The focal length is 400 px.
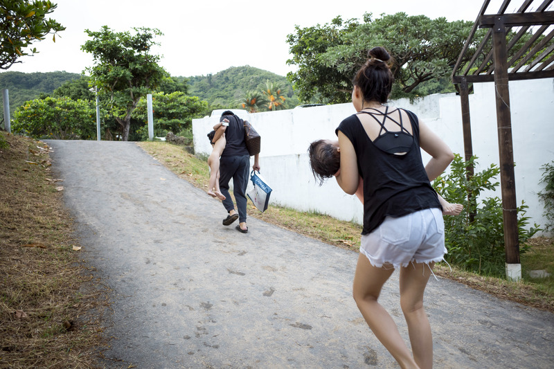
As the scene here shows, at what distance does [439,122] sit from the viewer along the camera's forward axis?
956cm

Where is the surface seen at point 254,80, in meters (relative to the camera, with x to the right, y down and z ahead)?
(-3.64, -16.79, 64.56)

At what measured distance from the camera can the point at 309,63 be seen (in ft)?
62.3

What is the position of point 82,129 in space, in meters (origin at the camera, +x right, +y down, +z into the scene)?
(-13.29, -3.79, 27.33)

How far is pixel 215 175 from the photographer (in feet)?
18.0

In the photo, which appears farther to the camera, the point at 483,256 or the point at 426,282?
the point at 483,256

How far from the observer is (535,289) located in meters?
4.35

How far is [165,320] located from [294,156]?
7.50 meters

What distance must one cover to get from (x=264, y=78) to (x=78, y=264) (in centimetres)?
6420

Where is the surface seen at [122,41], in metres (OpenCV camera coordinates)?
(-7.85, -7.27, 20.25)

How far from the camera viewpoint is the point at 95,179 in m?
8.77

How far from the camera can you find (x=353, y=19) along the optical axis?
1947 centimetres

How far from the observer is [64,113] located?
83.1 feet

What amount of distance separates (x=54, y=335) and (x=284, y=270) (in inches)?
94.1

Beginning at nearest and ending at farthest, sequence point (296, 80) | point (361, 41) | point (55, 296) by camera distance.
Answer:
point (55, 296) → point (361, 41) → point (296, 80)

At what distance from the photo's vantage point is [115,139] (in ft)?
104

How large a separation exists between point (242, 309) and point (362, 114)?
219cm

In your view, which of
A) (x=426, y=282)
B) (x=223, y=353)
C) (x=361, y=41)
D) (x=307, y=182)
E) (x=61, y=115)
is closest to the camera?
(x=426, y=282)

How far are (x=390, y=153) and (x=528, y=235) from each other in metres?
4.55

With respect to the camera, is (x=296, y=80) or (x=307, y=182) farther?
(x=296, y=80)

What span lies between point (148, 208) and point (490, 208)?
5488 mm

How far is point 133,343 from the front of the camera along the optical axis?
293 cm

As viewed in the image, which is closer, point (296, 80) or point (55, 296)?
point (55, 296)
